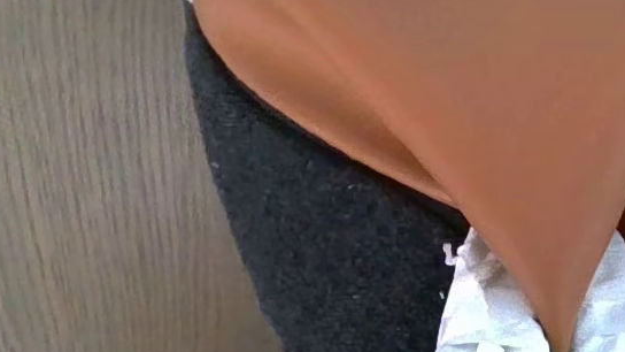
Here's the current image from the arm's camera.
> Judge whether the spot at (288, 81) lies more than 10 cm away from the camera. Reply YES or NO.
YES
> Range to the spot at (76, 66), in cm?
~49.6 cm
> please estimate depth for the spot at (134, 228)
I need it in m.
~0.527 m
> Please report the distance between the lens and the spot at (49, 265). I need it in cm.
~51.8 cm
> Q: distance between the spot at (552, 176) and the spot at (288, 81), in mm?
~68 mm
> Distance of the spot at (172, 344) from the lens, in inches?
~21.8 in
